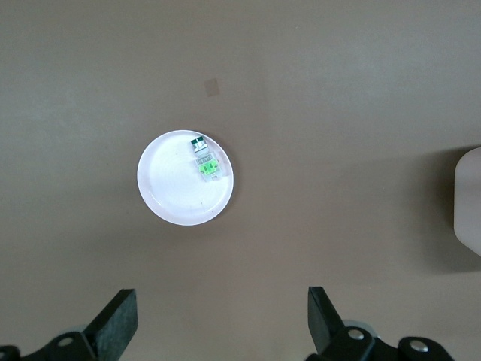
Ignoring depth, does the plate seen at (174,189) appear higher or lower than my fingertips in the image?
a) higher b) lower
a
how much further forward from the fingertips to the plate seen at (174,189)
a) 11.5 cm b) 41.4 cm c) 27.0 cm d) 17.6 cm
b
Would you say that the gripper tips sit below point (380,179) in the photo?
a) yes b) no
a
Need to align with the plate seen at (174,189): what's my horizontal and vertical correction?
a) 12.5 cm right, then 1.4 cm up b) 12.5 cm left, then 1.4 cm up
b
